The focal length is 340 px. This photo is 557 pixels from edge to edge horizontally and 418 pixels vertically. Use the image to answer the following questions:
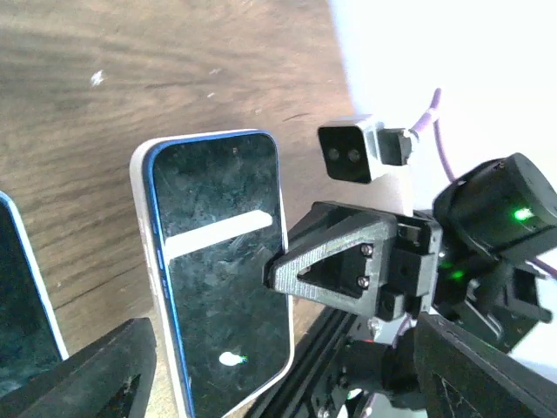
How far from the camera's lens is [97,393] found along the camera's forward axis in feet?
0.221

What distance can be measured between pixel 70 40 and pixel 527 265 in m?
0.398

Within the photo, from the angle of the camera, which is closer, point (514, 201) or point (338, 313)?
point (514, 201)

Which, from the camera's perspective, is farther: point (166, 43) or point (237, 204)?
point (166, 43)

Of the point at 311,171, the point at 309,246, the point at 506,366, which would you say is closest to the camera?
the point at 506,366

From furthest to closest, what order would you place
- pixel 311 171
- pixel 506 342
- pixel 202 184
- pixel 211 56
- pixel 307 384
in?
1. pixel 311 171
2. pixel 307 384
3. pixel 211 56
4. pixel 506 342
5. pixel 202 184

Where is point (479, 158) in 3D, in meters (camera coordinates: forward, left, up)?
(0.580, -0.338, 0.092)

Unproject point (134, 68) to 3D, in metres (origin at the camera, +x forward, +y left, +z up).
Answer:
(0.257, 0.112, 0.109)

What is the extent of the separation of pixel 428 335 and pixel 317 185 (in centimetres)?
39.4

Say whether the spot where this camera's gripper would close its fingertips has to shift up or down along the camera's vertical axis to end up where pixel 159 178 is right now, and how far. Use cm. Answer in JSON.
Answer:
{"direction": "up", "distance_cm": 4.8}

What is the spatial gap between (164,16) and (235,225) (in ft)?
0.720

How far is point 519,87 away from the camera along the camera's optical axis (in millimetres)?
520

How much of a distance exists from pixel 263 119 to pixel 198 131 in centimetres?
10.2

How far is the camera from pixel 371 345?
0.454 meters

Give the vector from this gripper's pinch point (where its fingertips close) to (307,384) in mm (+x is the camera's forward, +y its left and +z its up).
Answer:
(300, -29, -166)

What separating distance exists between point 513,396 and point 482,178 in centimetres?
22.7

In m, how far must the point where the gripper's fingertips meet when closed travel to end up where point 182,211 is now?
0.079

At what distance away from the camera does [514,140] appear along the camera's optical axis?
545 millimetres

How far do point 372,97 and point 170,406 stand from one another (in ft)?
1.902

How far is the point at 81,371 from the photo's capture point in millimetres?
63

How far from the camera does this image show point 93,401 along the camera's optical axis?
66 millimetres

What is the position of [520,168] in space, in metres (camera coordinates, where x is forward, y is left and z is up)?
(0.232, -0.164, 0.030)

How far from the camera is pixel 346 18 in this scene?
0.608m

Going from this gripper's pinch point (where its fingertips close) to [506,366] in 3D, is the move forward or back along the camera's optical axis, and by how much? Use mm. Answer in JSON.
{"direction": "back", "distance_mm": 33}

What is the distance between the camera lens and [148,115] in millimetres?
263

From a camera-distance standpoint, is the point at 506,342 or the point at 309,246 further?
the point at 506,342

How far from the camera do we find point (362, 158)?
0.224m
